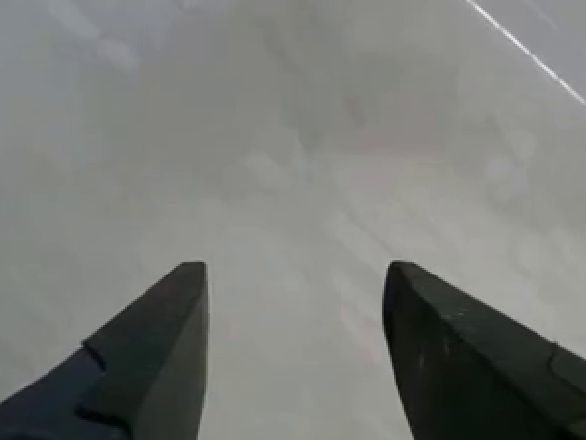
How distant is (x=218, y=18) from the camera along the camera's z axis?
19.2 centimetres

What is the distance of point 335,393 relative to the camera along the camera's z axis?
23.2cm

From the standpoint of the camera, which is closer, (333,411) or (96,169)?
(96,169)

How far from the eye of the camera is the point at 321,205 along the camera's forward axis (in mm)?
211

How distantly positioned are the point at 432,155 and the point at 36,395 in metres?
0.163

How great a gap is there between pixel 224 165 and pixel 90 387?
0.145m

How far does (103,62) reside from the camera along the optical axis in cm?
19.5

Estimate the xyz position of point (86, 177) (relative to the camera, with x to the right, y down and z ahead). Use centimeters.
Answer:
(-6.7, -1.4, 20.7)

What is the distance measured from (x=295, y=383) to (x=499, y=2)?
0.140 meters

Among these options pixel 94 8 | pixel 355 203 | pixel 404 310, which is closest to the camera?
pixel 404 310

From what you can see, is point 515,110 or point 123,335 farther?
point 515,110

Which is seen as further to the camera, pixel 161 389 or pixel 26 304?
pixel 26 304

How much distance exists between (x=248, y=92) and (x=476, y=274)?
95 mm

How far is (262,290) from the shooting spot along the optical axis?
220 millimetres

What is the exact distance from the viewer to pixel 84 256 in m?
0.215

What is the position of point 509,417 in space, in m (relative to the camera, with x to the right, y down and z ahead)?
(0.023, 0.021, 0.072)

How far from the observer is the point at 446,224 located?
0.701 ft

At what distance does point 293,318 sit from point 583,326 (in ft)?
0.318

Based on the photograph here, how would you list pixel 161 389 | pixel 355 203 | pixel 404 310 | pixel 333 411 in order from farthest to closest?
pixel 333 411 > pixel 355 203 > pixel 404 310 > pixel 161 389

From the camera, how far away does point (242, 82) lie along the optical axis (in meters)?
0.198

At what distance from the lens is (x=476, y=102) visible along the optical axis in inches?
7.94

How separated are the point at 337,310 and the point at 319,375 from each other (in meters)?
0.026

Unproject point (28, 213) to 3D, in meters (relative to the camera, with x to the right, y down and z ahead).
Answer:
(-0.088, -0.002, 0.210)
